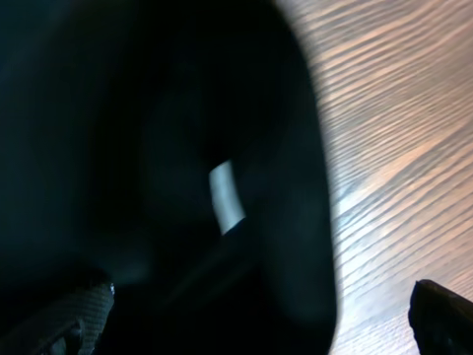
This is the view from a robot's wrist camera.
- The dark fabric at [144, 90] sideways from the fingers: how far?
[A] 0.055 m to the left
[B] 0.055 m to the right
- [A] 0.055 m to the left
- wrist view, how much up or down to line the jaws with the dark fabric at [144, 90]?
[A] 0.043 m down
[B] 0.043 m up
- [B] 0.043 m up
- What advance is still needed to bring the fingertips level with the dark fabric at [144, 90]?
[A] 0.044 m
[B] 0.166 m
[C] 0.323 m
[D] 0.085 m
- [D] 0.085 m
